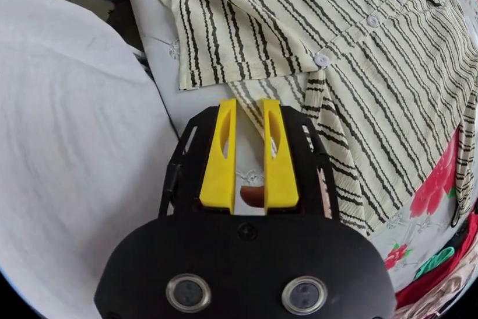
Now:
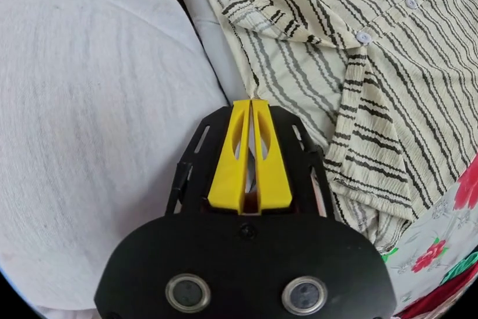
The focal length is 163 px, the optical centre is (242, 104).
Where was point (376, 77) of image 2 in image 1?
[334, 103]
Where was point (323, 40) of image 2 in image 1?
[281, 63]
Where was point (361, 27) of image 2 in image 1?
[319, 49]
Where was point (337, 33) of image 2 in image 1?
[294, 56]
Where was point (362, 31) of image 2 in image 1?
[320, 53]
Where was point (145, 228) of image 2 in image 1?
on the gripper
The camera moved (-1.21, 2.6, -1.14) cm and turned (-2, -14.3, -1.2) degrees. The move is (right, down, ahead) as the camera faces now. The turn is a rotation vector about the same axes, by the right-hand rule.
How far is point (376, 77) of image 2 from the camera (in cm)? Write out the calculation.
In image 1: (334, 103)
Lens distortion: too large to triangulate
Depth ~ 14.9 cm
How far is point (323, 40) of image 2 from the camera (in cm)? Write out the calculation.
In image 1: (281, 63)
Lens distortion: too large to triangulate
Depth ~ 17.1 cm
